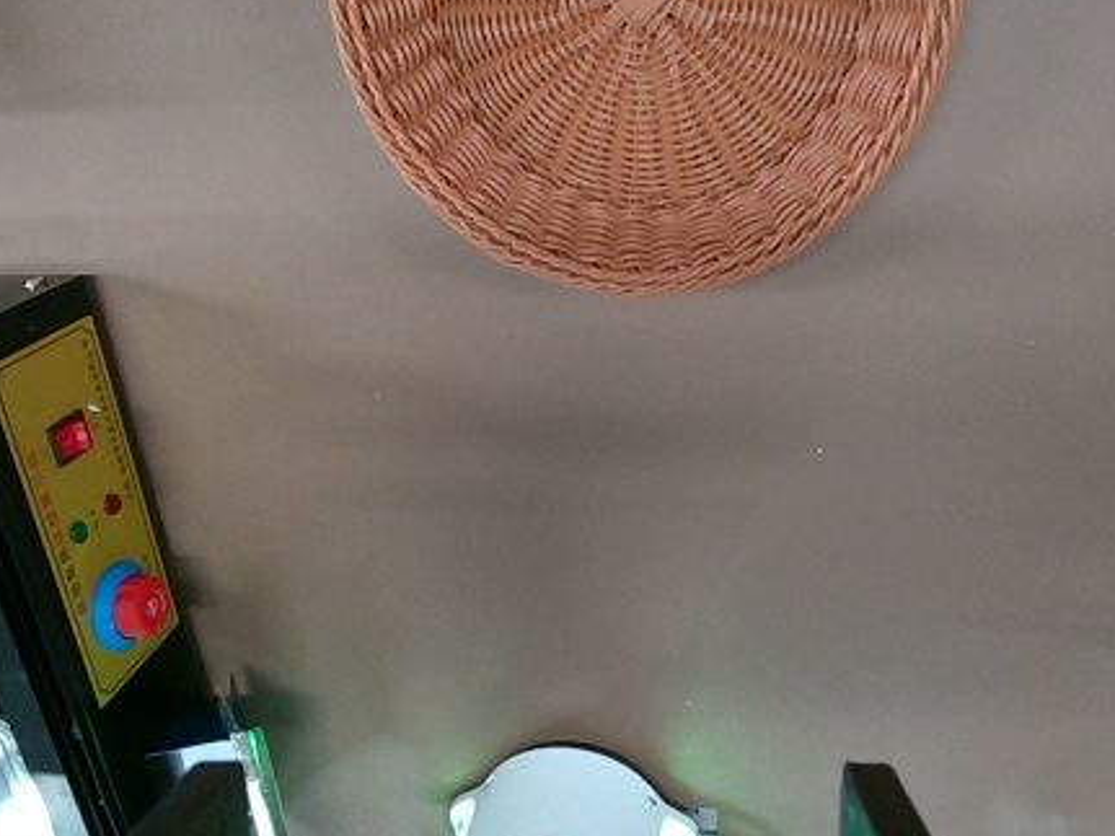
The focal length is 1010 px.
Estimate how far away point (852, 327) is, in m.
0.569
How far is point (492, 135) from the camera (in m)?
0.541
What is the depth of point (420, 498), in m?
0.660
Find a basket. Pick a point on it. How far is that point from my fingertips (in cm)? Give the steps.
Where the fingertips would meet: pixel (553, 777), depth ≈ 16.3 cm
Basket: pixel (640, 47), depth ≈ 50.9 cm
Forward = object depth - fingertip depth = 50.9 - 16.3 = 34.6 cm
Right of the fingertips ≈ 1.8 cm
Down from the fingertips ≈ -26.0 cm
Distance = √(forward² + right² + down²) = √(34.6² + 1.8² + (-26.0)²) = 43.3 cm
